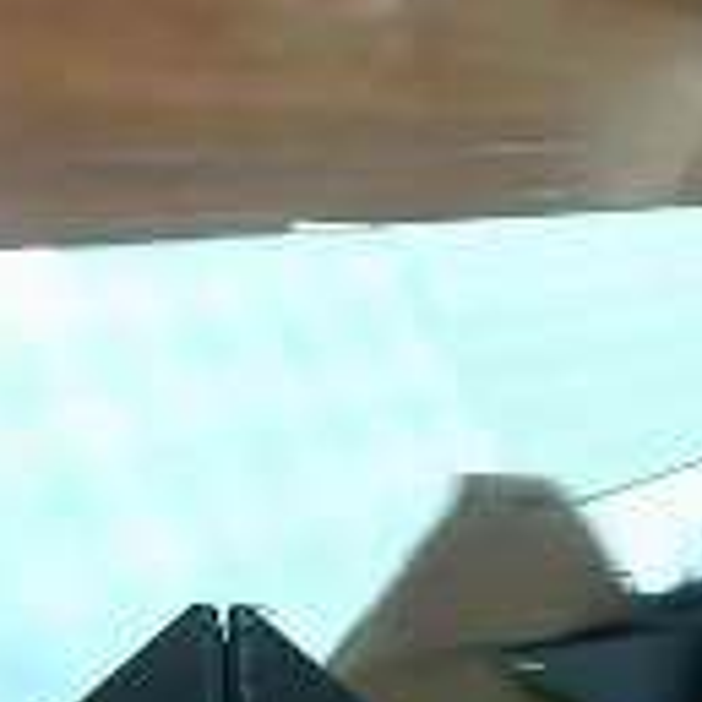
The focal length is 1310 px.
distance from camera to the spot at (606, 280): 46.6 inches
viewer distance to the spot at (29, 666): 24.2 inches
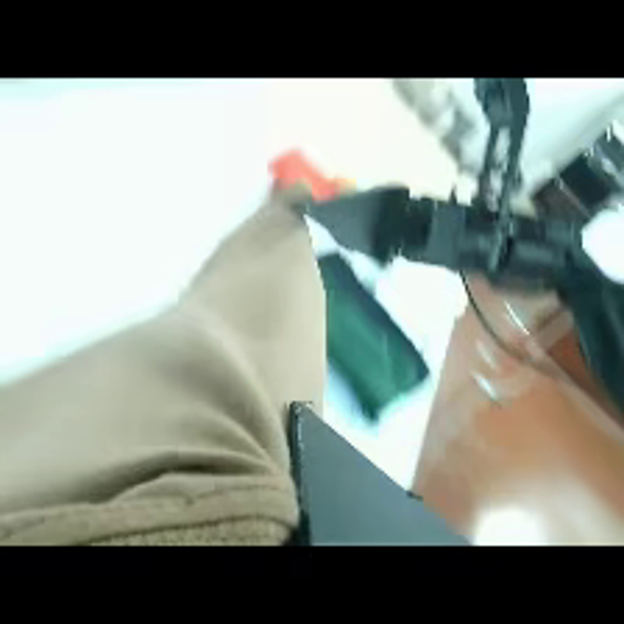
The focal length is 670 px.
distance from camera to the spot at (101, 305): 31.1 inches
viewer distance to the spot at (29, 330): 27.3 inches
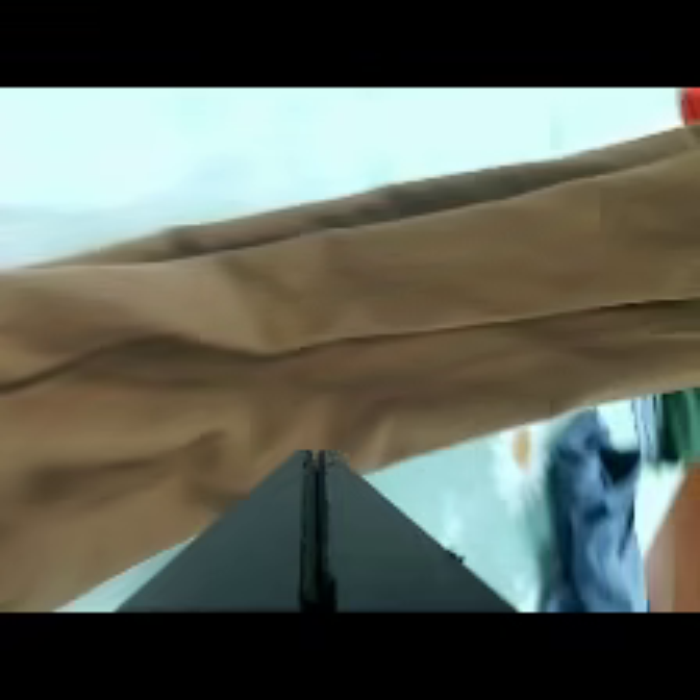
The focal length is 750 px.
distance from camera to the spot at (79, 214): 12.5 inches
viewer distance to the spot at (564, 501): 28.2 inches
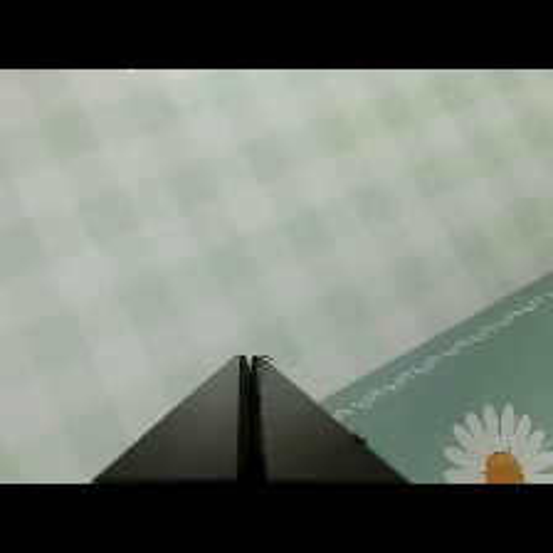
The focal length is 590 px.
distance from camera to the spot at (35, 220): 18.4 inches
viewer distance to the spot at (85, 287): 18.3 inches
